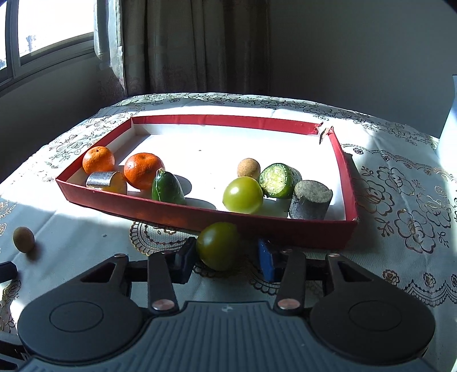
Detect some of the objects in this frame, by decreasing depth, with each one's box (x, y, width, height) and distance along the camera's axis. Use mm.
- gray curtain: [94, 0, 175, 96], 581 mm
- red white box: [56, 115, 302, 135], 282 mm
- brown round nut: [237, 158, 23, 23], 217 mm
- green zucchini piece: [259, 163, 43, 36], 184 mm
- green zucchini piece: [152, 168, 34, 37], 180 mm
- green tomato: [223, 176, 40, 38], 175 mm
- dark gray cylinder: [289, 180, 44, 40], 159 mm
- green tomato: [196, 222, 44, 49], 122 mm

